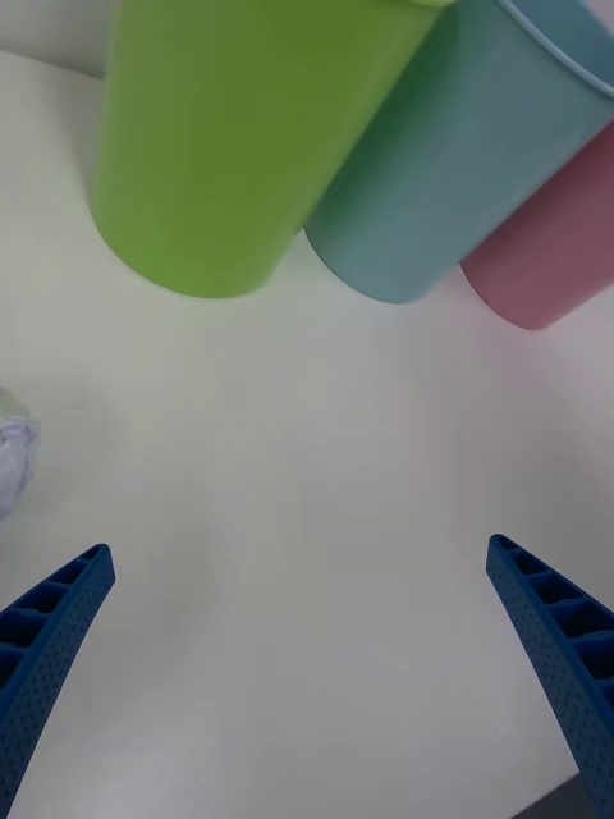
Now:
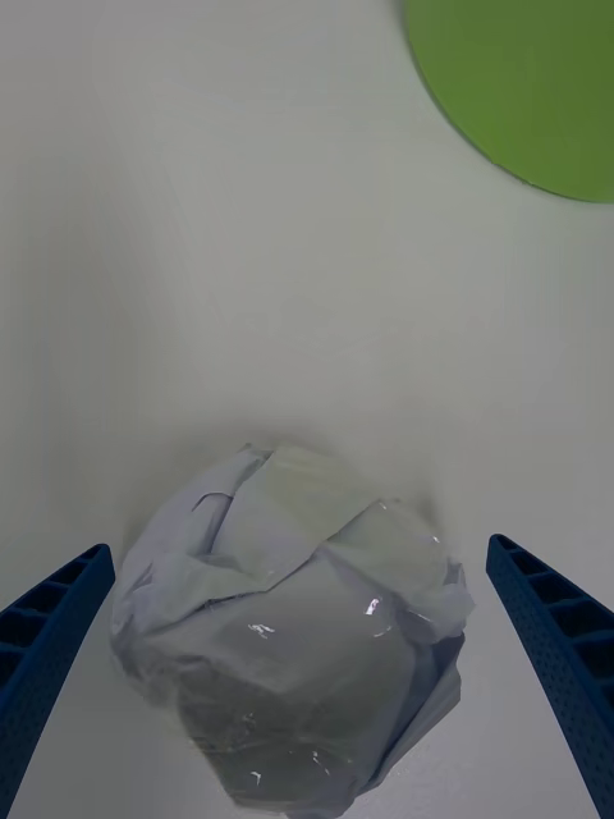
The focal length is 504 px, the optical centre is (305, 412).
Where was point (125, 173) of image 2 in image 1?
out of view
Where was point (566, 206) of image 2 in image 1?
[178, 297]
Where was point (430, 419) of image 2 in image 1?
[67, 390]
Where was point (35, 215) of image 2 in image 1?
out of view
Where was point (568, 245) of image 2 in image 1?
[176, 315]
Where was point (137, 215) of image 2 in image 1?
out of view
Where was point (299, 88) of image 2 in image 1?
[18, 223]
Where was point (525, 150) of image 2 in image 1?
[145, 265]
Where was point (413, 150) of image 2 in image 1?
[86, 260]
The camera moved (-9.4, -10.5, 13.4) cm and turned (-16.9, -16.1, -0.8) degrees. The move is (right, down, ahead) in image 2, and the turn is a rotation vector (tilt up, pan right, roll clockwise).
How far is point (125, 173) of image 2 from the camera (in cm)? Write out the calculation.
In image 1: out of view, so can't triangulate
Estimated depth: about 17.1 cm
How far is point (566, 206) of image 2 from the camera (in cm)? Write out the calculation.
In image 1: (178, 297)
Lens distortion: small
Without the rotation = (178, 297) rotated by (16.9, 16.1, 0.8) degrees = (320, 129)
Shift in x = 320 - 566 = -246 px
Pixels from centre = 320 - 305 = 15 px
Depth = (focal length * move right - pixels from centre * move ahead) / shift = (504 * (-9.4) - 15 * 13.4) / (-246) = (-4737.6 - 201) / (-246) = -4938.6 / (-246) = 20.1 cm
